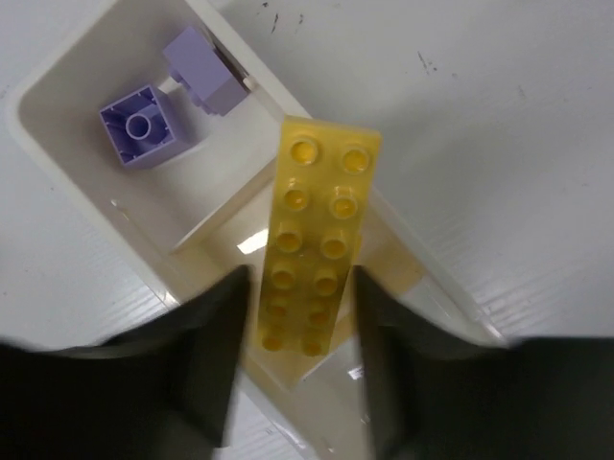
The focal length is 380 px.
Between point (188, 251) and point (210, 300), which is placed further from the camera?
point (188, 251)

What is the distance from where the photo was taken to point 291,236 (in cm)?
12.5

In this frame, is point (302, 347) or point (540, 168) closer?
point (302, 347)

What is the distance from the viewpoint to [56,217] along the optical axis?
0.222 meters

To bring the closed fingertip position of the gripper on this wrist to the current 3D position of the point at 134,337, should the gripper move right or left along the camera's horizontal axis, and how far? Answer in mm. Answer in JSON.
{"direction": "left", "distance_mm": 32}

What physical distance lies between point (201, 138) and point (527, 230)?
18.9 centimetres

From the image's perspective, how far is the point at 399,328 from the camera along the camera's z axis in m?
0.086

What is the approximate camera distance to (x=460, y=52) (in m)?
0.204

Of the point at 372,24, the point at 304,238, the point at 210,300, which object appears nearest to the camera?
the point at 210,300

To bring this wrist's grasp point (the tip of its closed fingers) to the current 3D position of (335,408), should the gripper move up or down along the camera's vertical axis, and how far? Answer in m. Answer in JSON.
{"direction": "down", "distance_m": 0.087}

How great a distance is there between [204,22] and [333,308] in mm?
123

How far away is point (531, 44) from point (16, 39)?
29.0 centimetres

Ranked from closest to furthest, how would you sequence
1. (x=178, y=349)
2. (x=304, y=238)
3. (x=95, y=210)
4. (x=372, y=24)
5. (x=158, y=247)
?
(x=178, y=349), (x=304, y=238), (x=95, y=210), (x=158, y=247), (x=372, y=24)

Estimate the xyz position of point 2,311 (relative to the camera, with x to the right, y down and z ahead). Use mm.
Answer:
(-191, 52, 227)

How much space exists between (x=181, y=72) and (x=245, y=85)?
0.035 metres

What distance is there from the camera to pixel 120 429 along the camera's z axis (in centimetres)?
5.7

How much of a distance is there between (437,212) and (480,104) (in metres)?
0.063

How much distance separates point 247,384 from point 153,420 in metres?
0.103

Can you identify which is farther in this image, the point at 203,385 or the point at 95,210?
the point at 95,210

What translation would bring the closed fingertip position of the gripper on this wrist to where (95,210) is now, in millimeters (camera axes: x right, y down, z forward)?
(-87, -26, 9)

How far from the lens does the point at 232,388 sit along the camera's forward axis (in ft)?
0.385

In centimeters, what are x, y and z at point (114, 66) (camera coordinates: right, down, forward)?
(-9.5, -7.6, 17.7)

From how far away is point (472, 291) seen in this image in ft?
0.695

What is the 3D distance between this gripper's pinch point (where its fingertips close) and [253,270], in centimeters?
7.2

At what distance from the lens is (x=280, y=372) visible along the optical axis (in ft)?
0.556

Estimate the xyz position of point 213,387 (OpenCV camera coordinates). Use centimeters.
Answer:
(-2.6, 4.1, 9.6)

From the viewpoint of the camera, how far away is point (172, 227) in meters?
0.214
